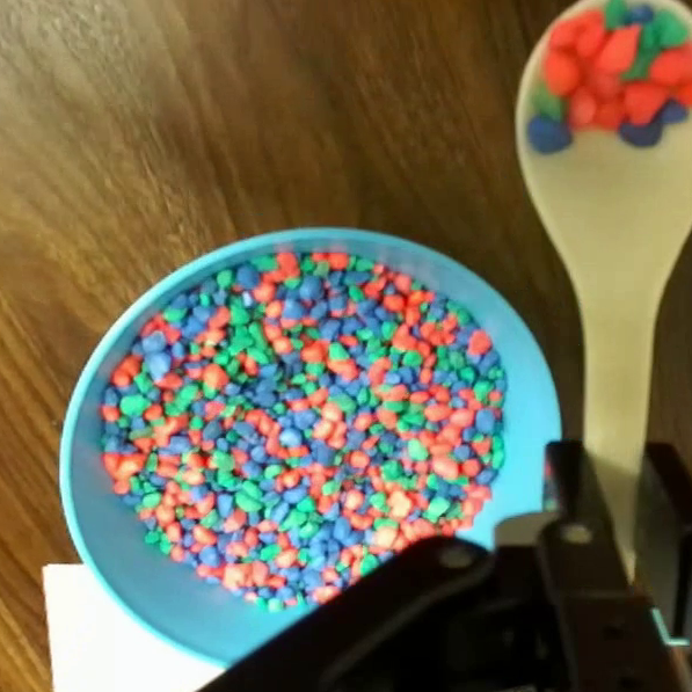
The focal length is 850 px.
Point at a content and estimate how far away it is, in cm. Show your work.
Location: (306, 391)
Opposite edges: (134, 509), (479, 328)
Apparent span = √((479 − 134)² + (509 − 328)²) = 390 px
Actual span ≈ 14.5 cm
Distance from the camera = focal length × actual span ÷ apparent span = 850 × 14.5 ÷ 390 = 31.6 cm
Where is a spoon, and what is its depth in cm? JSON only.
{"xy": [616, 191], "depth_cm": 15.9}
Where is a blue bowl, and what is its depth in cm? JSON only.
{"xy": [198, 617], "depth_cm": 32.4}
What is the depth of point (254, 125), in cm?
31.3
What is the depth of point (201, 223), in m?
0.322
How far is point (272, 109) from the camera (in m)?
0.313
